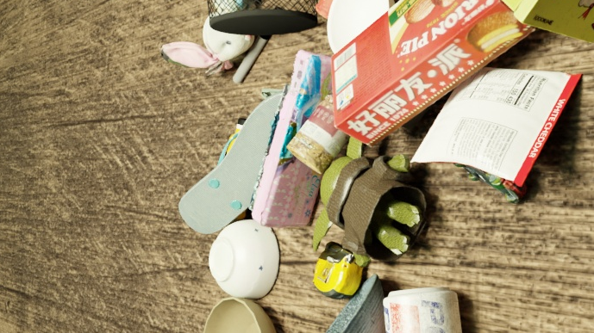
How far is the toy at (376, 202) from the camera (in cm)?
90.8
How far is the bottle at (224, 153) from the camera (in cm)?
115.3
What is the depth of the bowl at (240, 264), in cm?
111.2
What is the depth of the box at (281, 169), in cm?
101.6
